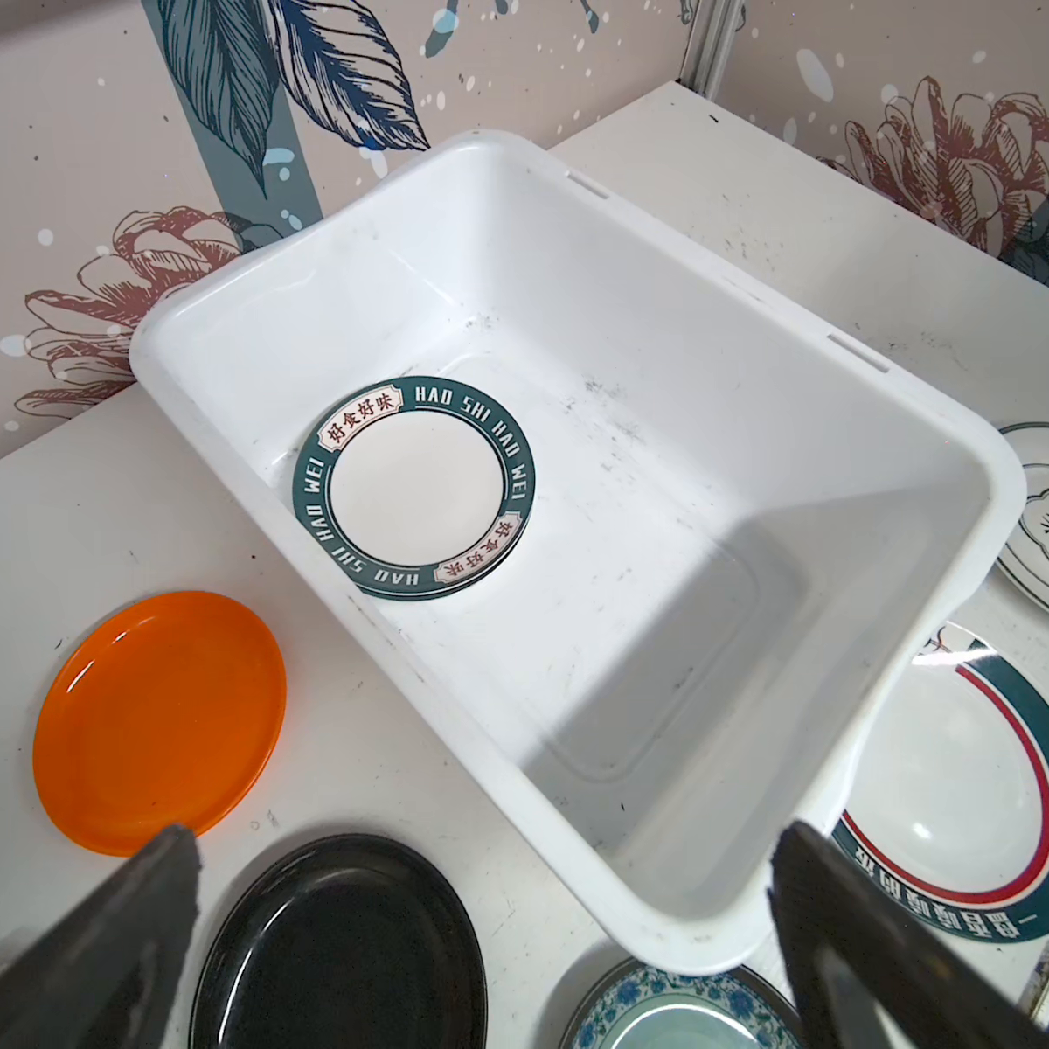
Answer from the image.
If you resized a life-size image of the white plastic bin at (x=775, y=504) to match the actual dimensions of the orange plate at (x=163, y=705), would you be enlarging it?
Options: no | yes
no
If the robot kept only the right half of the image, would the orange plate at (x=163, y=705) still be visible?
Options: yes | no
no
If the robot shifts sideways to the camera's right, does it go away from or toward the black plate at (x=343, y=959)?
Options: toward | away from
away from
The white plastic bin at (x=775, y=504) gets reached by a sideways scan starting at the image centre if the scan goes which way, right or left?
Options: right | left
right
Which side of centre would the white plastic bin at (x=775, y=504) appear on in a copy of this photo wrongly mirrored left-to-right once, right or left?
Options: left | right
left
